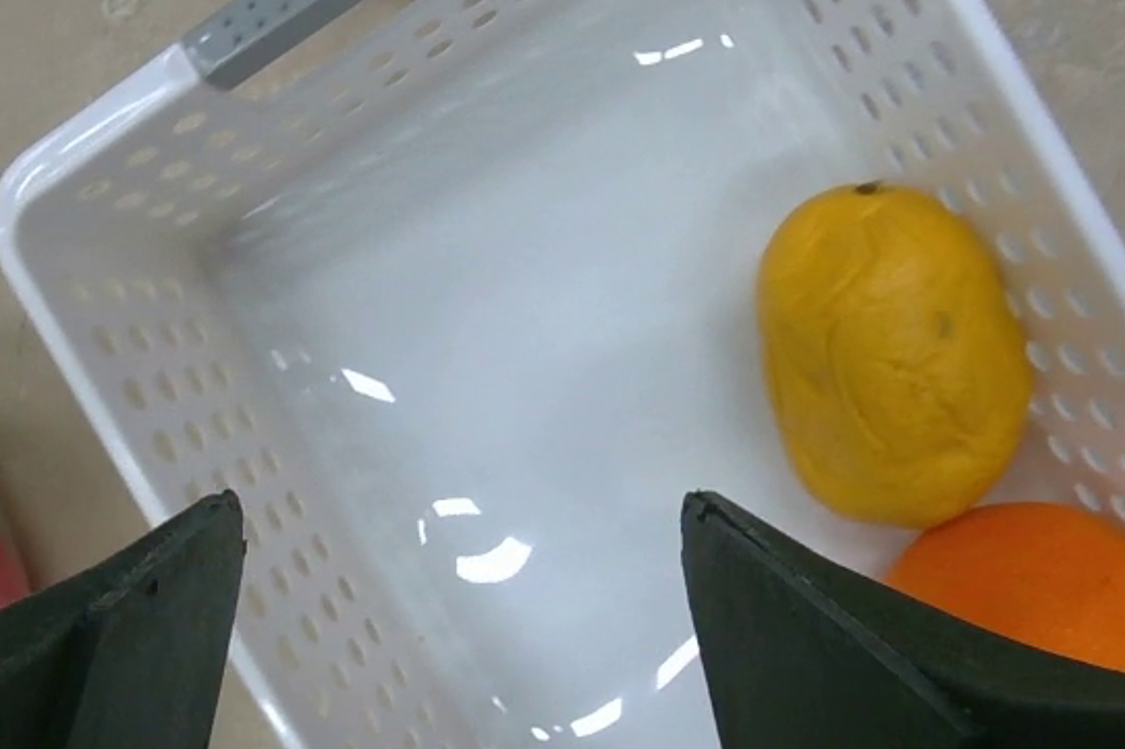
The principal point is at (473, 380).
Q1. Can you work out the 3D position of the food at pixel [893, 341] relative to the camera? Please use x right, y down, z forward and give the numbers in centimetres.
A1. (9.4, -0.9, 20.1)

